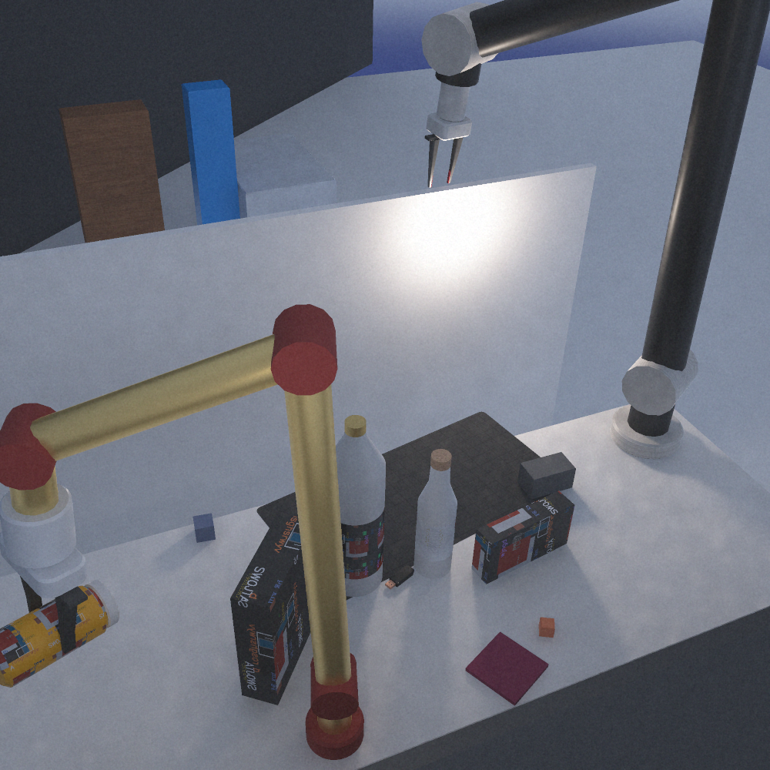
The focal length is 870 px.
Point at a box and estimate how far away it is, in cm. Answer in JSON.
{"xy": [271, 613], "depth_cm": 108.2}
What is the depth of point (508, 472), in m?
1.588
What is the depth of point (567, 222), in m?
1.889
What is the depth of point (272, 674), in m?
1.153
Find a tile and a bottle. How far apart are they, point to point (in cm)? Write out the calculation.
Tile: pixel (507, 667), depth ≈ 124.2 cm
Bottle: pixel (436, 520), depth ≈ 130.4 cm
Difference in the image plane ≈ 22.3 cm
Depth difference = 130.4 - 124.2 = 6.2 cm
Straight-line distance = √(difference in the image plane² + depth difference²) = √(22.3² + 6.2²) = 23.1 cm
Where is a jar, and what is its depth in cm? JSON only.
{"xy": [42, 634], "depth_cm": 95.9}
